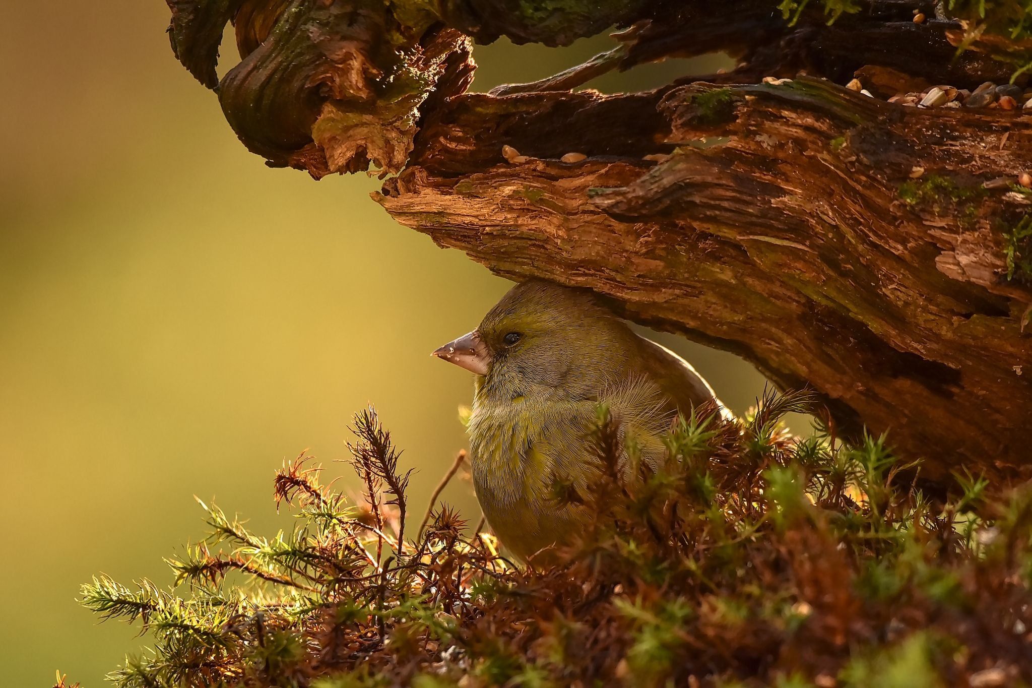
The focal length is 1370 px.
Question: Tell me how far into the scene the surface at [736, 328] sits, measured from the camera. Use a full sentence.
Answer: The z-distance from the camera to the surface at [736, 328] is 0.40 meters.

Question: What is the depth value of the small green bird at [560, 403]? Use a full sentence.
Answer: Seen from the camera, the small green bird at [560, 403] lies at a depth of 0.40 meters.

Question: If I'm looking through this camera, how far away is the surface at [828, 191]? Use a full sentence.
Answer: The z-distance from the camera to the surface at [828, 191] is 0.35 meters.

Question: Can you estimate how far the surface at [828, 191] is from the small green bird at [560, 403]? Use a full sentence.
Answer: The real-world distance between the small green bird at [560, 403] and the surface at [828, 191] is approximately 0.10 meters.

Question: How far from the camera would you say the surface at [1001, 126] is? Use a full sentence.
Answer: The surface at [1001, 126] appears at a camera distance of 0.33 meters.

